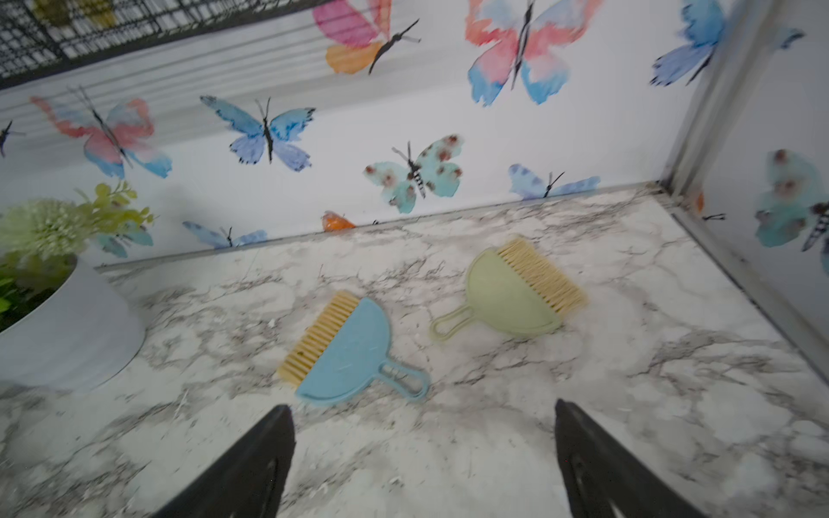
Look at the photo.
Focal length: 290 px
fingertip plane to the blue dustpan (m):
0.163
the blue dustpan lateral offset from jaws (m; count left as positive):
0.072
